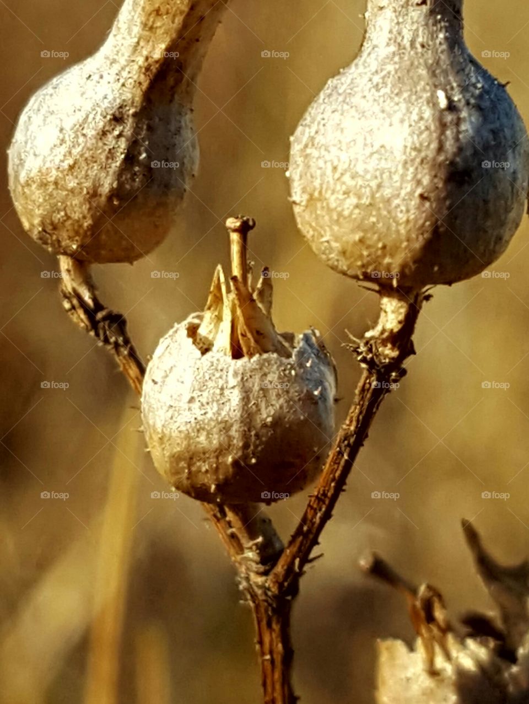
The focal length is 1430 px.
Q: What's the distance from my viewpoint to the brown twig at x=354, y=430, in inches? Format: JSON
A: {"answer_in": 3.0}
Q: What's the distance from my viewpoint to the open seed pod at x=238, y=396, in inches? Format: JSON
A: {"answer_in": 2.9}
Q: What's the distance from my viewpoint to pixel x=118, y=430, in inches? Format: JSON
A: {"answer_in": 4.4}
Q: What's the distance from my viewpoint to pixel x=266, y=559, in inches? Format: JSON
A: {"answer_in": 3.2}
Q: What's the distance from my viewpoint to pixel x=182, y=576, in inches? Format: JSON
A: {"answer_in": 4.5}
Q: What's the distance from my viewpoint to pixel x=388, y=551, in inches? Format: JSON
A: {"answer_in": 4.3}
